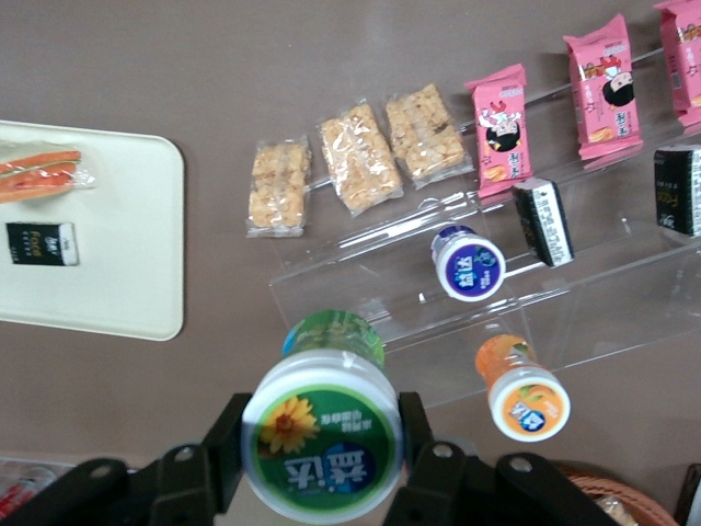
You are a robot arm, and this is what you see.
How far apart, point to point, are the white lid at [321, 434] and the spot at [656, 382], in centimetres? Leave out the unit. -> 57.3
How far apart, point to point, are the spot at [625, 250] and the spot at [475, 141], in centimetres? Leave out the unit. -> 22.3
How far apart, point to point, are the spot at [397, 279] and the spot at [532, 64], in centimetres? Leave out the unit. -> 29.0
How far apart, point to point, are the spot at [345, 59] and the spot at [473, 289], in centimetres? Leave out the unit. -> 30.4
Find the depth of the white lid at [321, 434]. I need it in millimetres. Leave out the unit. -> 134
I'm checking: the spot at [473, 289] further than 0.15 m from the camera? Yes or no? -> yes
